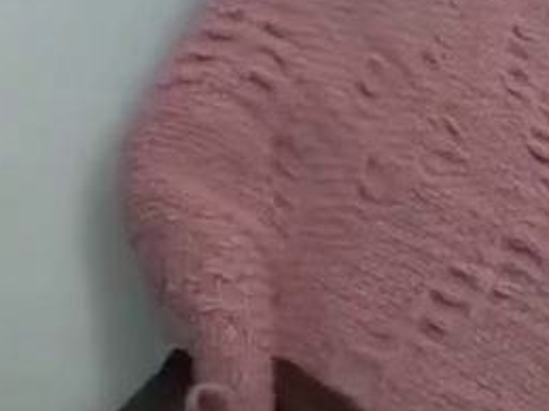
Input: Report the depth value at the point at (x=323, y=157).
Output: Roughly 127mm.
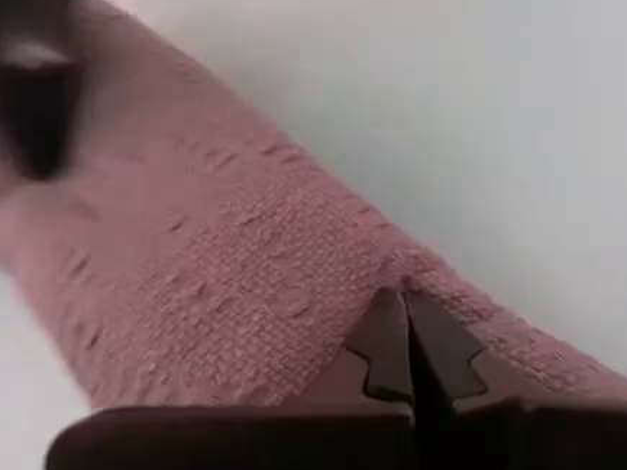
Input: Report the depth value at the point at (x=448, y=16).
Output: Roughly 139mm.
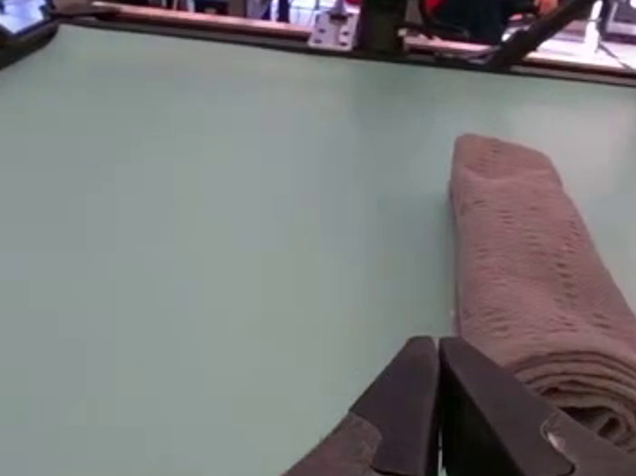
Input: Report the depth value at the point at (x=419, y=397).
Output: Roughly 77mm.
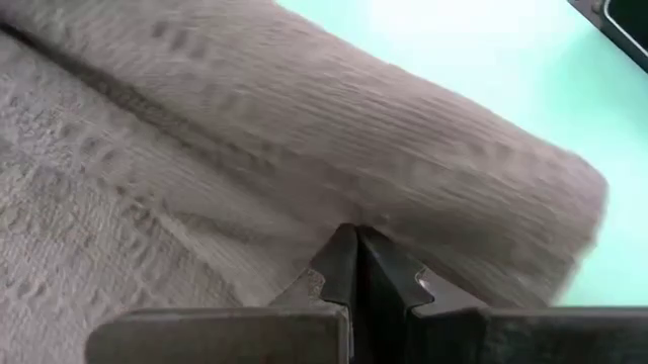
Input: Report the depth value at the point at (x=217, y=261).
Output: Roughly 124mm.
